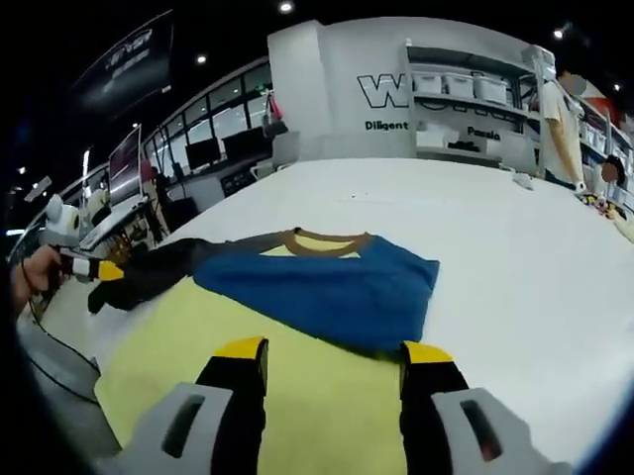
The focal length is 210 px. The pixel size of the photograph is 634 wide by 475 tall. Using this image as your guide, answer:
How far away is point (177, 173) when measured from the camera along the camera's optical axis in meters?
2.09

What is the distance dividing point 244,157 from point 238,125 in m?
1.47

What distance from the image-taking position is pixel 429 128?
1.71 m

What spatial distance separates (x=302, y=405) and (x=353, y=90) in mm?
2787

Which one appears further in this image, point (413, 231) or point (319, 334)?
point (413, 231)

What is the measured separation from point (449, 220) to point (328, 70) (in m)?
2.61

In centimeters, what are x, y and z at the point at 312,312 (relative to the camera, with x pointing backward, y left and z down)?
(-20.3, 1.8, 6.5)

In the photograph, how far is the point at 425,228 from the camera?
324mm

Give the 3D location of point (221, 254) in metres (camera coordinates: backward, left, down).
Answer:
(-0.321, 0.184, 0.012)

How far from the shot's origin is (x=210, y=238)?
0.40 meters

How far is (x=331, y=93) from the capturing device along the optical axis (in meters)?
2.02

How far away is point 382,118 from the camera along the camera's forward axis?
83.44 inches

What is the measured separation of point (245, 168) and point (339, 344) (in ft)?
7.72

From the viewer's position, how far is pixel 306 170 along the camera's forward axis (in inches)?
33.17

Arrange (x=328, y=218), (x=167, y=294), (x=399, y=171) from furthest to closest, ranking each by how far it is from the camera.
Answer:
(x=399, y=171)
(x=328, y=218)
(x=167, y=294)

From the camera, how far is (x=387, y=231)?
0.33 metres

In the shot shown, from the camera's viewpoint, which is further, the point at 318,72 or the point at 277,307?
the point at 318,72

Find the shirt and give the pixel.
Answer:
(327, 287)
